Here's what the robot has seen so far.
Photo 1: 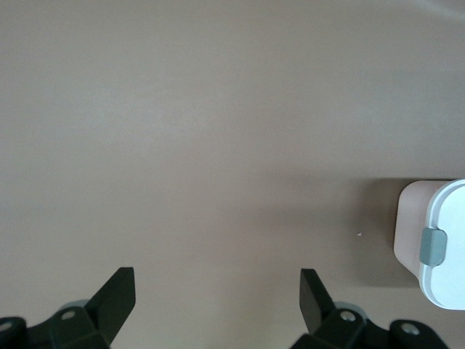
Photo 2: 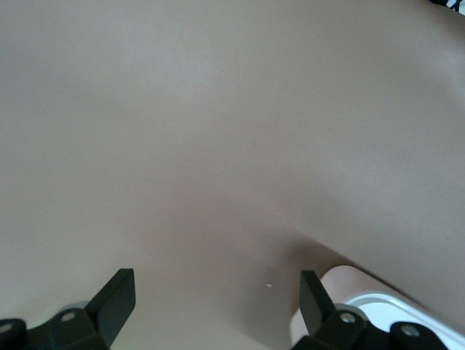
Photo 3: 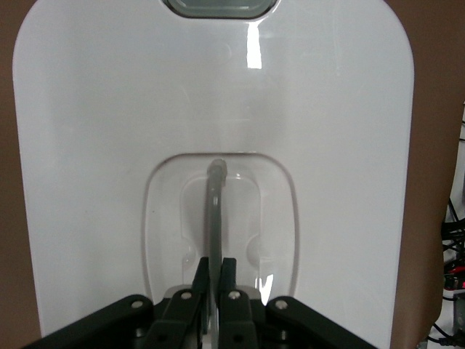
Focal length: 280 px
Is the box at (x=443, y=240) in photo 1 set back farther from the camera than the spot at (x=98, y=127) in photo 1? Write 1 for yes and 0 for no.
0
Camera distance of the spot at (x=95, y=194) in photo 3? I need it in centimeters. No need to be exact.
~16 cm
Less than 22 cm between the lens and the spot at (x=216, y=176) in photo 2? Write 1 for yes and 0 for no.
0
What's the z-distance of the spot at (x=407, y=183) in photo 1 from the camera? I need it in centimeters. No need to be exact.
~63 cm
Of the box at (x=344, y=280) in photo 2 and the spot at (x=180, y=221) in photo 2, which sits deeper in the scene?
The spot at (x=180, y=221) in photo 2
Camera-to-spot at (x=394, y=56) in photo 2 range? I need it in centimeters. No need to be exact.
~49 cm
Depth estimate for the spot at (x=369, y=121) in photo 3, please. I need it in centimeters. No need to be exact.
~16 cm
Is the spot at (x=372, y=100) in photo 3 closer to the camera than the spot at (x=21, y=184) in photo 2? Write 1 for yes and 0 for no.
1
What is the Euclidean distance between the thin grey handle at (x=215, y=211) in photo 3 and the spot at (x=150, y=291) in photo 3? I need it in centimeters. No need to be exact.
~7 cm
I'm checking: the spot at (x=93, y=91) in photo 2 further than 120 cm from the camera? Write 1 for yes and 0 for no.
0
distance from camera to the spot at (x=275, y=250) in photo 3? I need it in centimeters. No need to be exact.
~17 cm
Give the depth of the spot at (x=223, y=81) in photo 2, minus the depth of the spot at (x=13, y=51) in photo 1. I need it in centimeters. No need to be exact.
-8 cm
